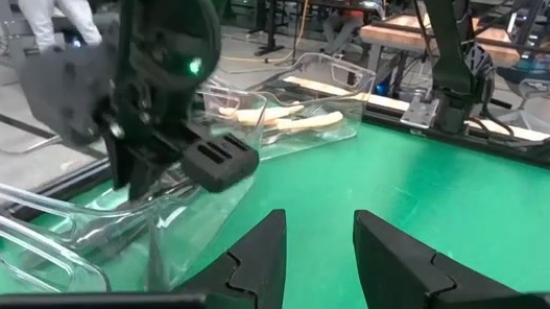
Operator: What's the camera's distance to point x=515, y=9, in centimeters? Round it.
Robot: 227 cm or so.
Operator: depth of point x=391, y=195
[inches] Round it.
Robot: 17 in, roughly.
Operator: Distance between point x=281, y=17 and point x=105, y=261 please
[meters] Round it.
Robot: roughly 4.76 m
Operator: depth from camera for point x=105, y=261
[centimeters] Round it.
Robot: About 30 cm.
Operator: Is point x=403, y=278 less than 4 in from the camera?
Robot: yes
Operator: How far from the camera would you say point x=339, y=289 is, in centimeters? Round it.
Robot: About 29 cm from the camera.
